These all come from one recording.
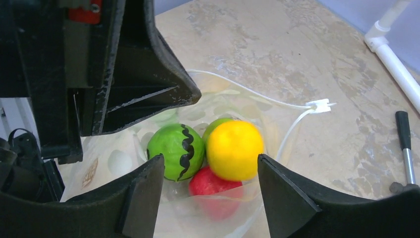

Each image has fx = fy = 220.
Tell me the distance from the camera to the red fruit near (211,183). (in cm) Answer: 28.2 centimetres, roughly.
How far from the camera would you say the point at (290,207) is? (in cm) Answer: Looks like 8.6 centimetres.
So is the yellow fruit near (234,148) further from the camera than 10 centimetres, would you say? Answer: yes
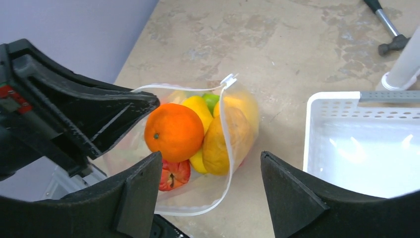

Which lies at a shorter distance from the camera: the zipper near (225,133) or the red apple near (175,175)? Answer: The zipper is closer.
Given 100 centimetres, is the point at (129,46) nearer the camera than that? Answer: yes
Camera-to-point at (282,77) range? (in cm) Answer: The point at (282,77) sits about 42.3 centimetres away.
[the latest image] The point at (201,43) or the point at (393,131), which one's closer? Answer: The point at (393,131), I think.
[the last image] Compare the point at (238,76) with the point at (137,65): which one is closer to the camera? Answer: Closer: the point at (238,76)
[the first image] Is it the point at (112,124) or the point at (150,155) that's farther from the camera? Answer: the point at (150,155)
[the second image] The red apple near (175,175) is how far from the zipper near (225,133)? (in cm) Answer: I'd say 11.0 centimetres.
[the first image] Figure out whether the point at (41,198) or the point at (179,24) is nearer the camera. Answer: That's the point at (41,198).
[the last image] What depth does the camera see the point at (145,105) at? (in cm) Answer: I'd say 22.2 centimetres.
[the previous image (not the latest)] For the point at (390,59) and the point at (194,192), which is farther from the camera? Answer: The point at (390,59) is farther.
